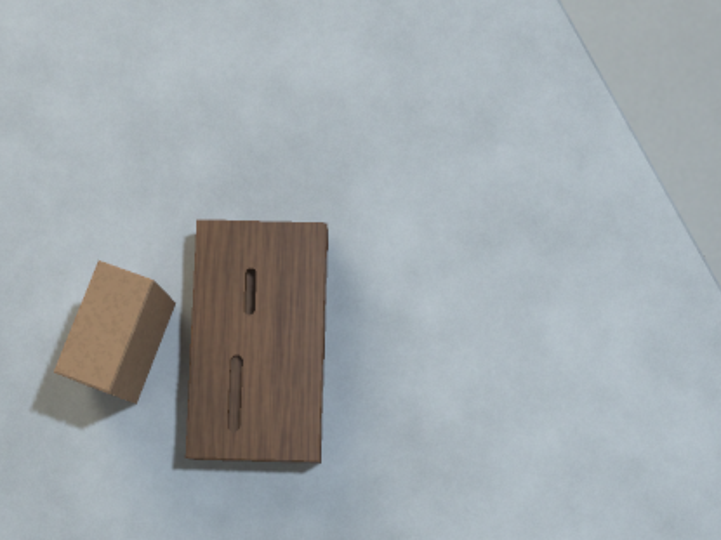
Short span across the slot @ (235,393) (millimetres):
5 millimeters
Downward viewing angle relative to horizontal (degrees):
80°
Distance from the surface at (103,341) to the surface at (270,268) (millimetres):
81 millimeters
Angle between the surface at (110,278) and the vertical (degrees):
90°
